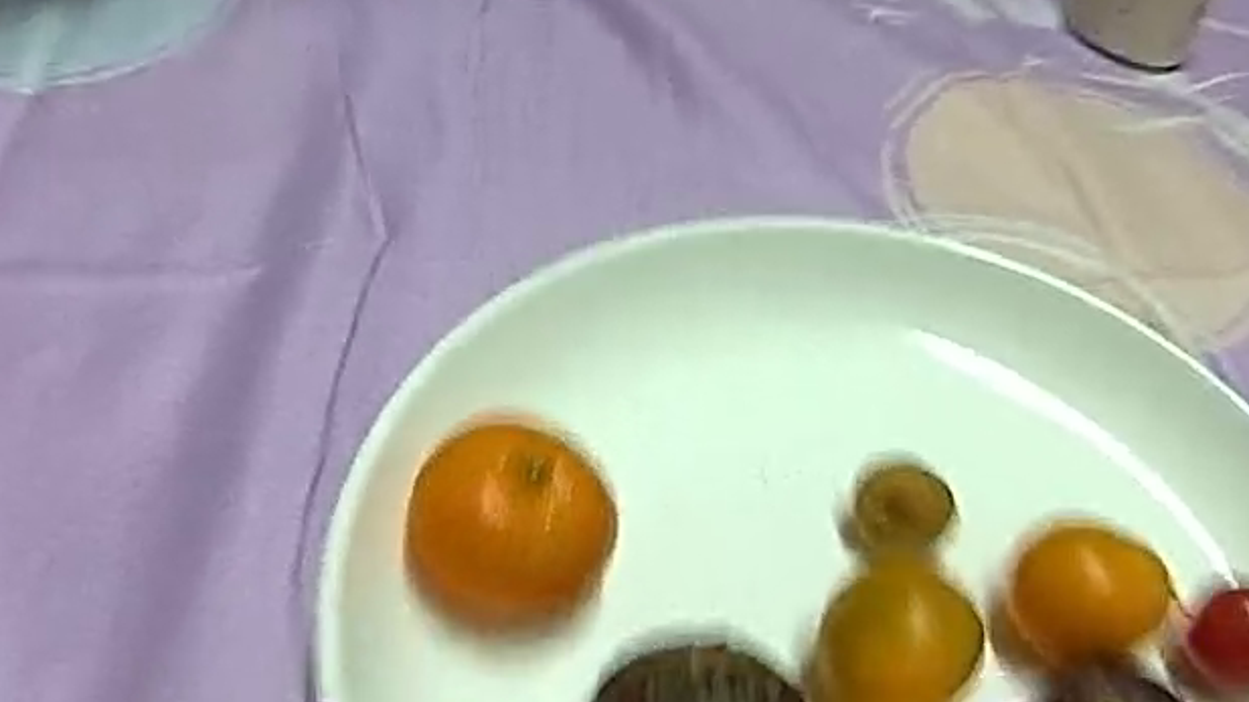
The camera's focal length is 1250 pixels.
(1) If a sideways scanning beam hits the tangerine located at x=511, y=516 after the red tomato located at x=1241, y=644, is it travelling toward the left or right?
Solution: left
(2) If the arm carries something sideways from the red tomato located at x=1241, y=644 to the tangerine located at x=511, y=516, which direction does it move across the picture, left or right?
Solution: left
